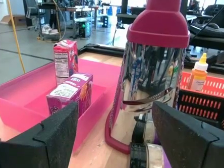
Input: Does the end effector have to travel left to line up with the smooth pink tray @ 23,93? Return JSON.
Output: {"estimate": true}
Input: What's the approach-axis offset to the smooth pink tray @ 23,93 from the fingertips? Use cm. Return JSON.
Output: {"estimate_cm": 23.3}
